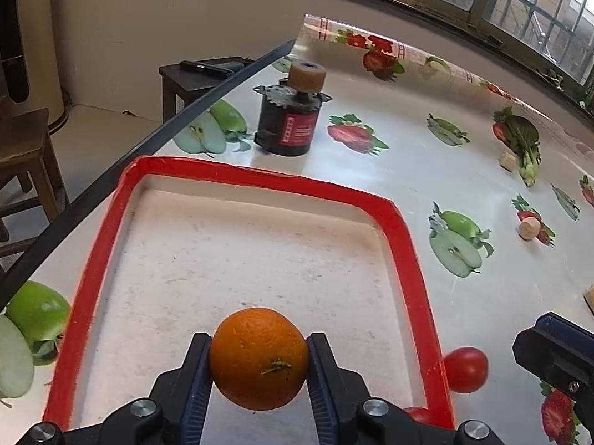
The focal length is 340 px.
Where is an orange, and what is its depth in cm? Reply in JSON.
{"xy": [258, 352], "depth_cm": 10.3}
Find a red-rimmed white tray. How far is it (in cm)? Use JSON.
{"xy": [196, 243], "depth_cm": 22.9}
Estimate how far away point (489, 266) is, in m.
0.274
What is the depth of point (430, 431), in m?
0.072
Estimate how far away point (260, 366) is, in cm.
10.2
